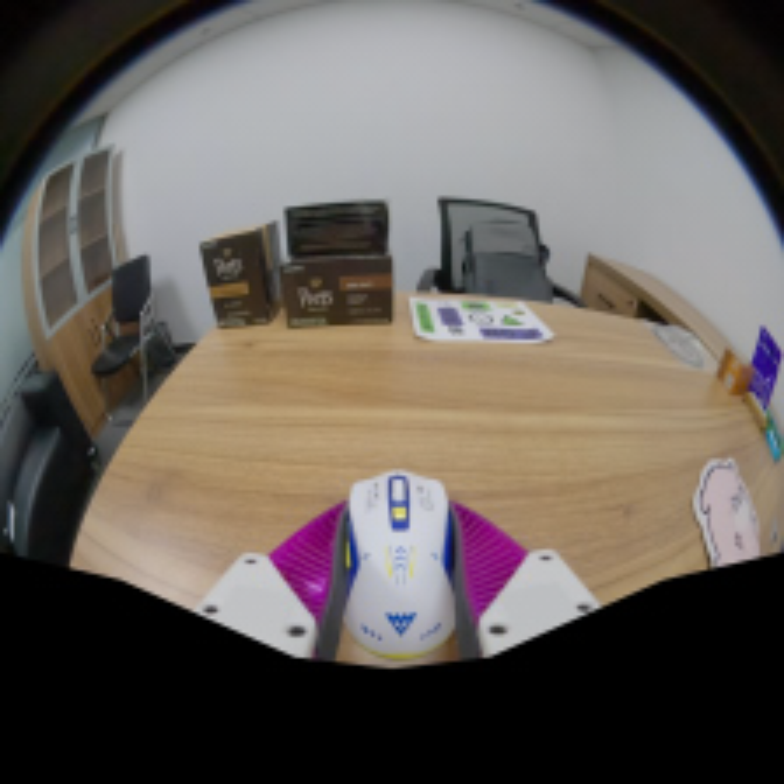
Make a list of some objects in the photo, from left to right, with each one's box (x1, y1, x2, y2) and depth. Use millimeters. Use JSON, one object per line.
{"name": "dark brown coffee box", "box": [200, 224, 280, 326], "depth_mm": 372}
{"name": "dark brown coffee box", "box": [280, 256, 392, 329], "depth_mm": 383}
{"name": "white printed sheet", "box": [410, 298, 553, 343], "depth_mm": 434}
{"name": "black chair", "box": [416, 200, 584, 308], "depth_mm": 984}
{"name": "purple card", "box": [438, 308, 462, 326], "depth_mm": 440}

